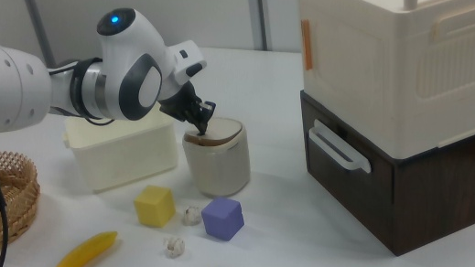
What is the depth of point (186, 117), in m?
1.146
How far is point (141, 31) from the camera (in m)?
0.907
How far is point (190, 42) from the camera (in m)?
1.040
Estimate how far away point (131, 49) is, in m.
0.900
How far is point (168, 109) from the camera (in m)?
1.077
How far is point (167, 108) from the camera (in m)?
1.077
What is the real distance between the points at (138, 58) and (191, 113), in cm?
23.0
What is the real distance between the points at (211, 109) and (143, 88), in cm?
22.4
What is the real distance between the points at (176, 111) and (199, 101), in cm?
5.3
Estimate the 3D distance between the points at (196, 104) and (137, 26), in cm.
23.3
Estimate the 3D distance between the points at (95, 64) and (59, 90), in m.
0.074
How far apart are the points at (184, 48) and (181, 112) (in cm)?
14.9
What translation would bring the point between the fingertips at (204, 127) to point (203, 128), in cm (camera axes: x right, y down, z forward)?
-0.1, 0.3, -1.5
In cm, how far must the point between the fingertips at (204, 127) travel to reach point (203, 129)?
1.5
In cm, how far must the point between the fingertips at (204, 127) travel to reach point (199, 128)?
2.1
